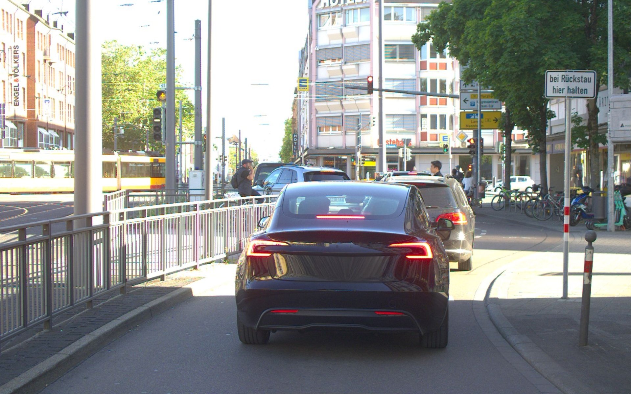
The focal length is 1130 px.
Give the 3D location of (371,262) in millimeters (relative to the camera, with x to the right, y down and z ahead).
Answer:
(457, 548, 8914)

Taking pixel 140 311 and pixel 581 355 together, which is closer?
pixel 581 355

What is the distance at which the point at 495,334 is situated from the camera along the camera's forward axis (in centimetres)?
1087

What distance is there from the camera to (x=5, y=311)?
27.7 ft

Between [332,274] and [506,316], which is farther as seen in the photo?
[506,316]

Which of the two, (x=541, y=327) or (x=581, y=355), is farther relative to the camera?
(x=541, y=327)

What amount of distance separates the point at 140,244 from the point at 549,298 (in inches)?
193

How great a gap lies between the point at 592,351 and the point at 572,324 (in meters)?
1.59

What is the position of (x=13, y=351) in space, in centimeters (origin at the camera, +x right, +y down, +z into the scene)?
(-235, 123, 884)

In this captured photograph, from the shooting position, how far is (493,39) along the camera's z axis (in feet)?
108

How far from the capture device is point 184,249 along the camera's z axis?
14.6 meters

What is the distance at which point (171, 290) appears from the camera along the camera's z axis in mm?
13277

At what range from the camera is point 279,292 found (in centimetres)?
913

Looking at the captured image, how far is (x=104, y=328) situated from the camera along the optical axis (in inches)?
398

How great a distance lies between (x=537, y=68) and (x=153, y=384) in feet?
85.0

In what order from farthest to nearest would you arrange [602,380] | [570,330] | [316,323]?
[570,330] > [316,323] > [602,380]

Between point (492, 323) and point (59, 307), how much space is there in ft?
14.5

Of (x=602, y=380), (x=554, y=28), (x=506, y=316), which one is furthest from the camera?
(x=554, y=28)

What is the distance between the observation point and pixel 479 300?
44.3 feet

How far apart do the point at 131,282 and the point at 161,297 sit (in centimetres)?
42

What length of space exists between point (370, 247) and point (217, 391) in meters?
1.85

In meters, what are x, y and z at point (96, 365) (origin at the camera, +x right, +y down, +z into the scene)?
(-1.71, 1.35, 8.85)

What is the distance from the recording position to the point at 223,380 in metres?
8.43
